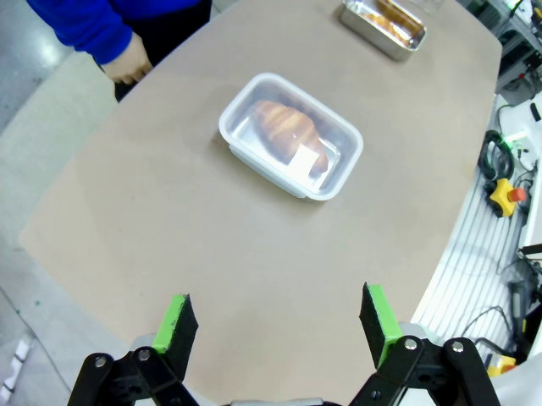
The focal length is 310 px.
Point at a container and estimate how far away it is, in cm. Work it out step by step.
Location: (277, 128)
Edge pixels: (234, 99), (347, 177)
Apparent size = √((347 - 234)² + (177 - 99)²) = 137 px
Physical size ≈ 19.5 cm
Distance from the camera = focal length · physical size / apparent size = 310 · 19.5 / 137 = 44.1 cm
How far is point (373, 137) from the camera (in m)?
0.509
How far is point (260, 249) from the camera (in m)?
0.438
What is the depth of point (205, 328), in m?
0.401
